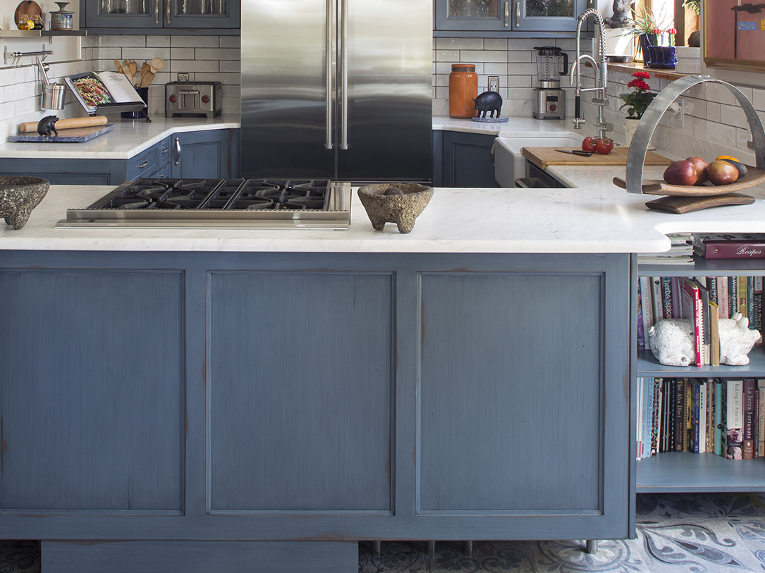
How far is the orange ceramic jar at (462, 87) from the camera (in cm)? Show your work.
Endpoints: (462, 63), (462, 117)
Real size ≈ 32.7 cm
Apparent size = 117 - 63 = 54 px
Focal length ≈ 980 px
Depth = focal length × real size / apparent size = 980 × 32.7 / 54 = 593.4 cm
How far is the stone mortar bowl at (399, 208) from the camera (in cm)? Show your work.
Endpoints: (357, 195), (433, 193)
Real size ≈ 18.1 cm
Apparent size = √((433 - 357)² + (195 - 193)²) = 76 px
Depth = focal length × real size / apparent size = 980 × 18.1 / 76 = 233.4 cm
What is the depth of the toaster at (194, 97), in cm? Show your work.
Endpoints: (165, 99), (222, 98)
Real size ≈ 33.3 cm
Apparent size = √((222 - 165)² + (99 - 98)²) = 57 px
Depth = focal length × real size / apparent size = 980 × 33.3 / 57 = 572.5 cm
